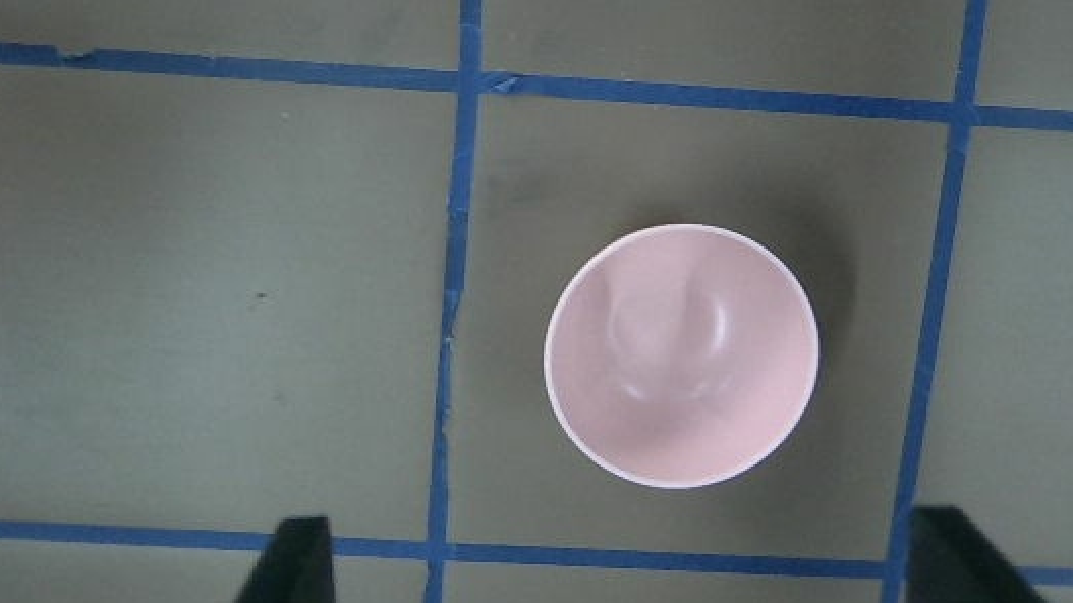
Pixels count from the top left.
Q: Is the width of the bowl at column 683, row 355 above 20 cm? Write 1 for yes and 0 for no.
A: 0
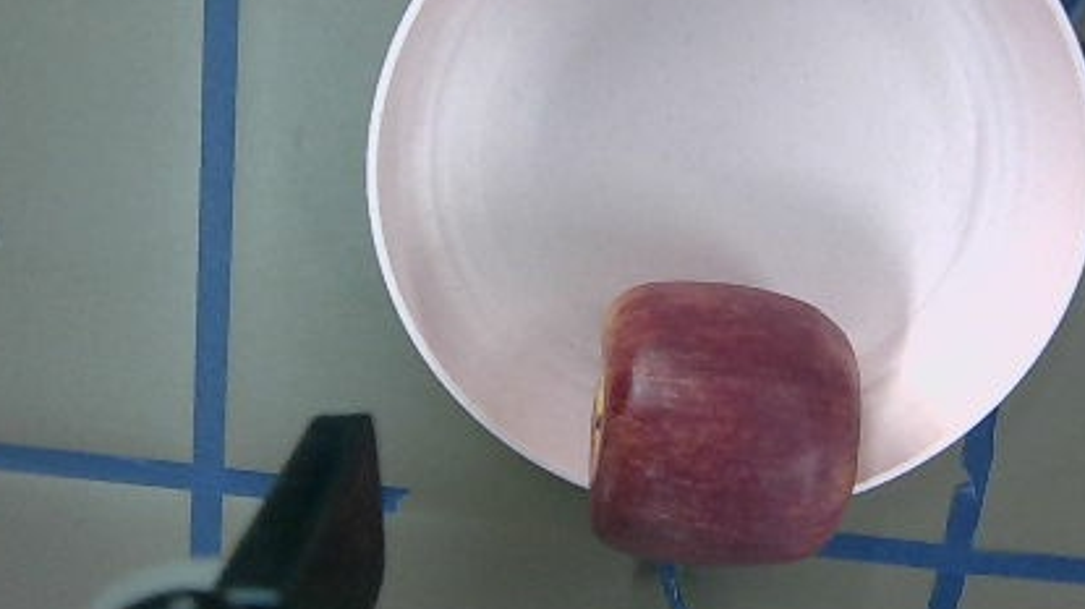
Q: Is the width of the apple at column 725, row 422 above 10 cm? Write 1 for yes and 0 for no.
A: 0
